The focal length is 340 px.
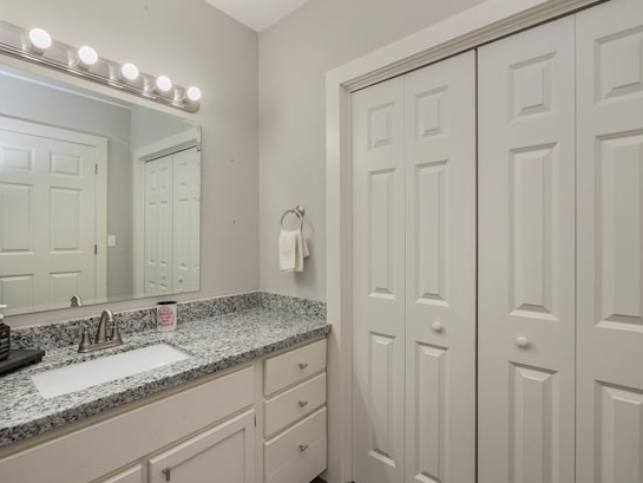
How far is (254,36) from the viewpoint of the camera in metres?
1.99

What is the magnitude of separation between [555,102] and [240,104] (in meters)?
1.51

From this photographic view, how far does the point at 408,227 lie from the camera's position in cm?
141

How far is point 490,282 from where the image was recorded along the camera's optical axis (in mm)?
1227

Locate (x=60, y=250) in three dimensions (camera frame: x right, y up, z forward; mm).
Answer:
(-1021, -37, 1301)

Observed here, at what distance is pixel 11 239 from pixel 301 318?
123cm

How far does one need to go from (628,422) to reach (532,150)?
872mm

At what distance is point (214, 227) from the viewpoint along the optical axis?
1801mm

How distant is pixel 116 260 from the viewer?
145 cm

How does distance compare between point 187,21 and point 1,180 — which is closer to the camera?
point 1,180

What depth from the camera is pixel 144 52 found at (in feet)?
5.00

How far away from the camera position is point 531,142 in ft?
3.72

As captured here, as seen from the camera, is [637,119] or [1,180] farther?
[1,180]

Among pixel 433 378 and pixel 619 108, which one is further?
pixel 433 378

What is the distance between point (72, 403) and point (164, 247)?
0.87m

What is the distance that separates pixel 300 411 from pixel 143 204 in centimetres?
117

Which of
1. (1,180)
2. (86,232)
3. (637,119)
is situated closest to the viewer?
(637,119)

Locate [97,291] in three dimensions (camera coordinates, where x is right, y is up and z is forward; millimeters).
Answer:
(-934, -206, 1387)

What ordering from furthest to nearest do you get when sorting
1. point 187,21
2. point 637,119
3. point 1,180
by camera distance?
point 187,21 > point 1,180 > point 637,119

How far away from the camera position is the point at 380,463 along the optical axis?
153 centimetres

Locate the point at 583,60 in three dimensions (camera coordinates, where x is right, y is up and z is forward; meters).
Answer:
(0.81, 0.56, 1.04)

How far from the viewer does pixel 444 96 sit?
1.32 metres

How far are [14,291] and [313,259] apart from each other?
3.92ft
